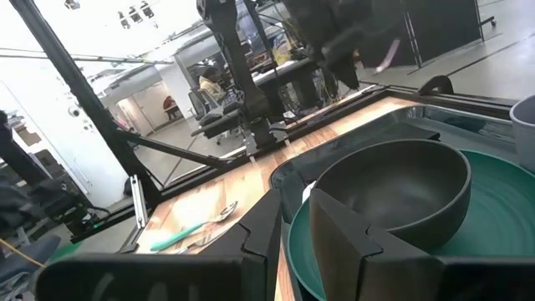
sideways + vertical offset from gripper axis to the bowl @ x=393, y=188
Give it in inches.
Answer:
5.5 right / 3.9 down
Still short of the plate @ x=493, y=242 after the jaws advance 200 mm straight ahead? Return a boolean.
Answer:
False
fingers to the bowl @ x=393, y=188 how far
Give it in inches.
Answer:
10.2
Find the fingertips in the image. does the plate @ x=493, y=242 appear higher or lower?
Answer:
Lower
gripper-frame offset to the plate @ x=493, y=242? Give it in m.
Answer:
0.193 right / 0.107 down / 0.104 forward
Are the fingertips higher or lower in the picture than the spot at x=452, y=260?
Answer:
Higher
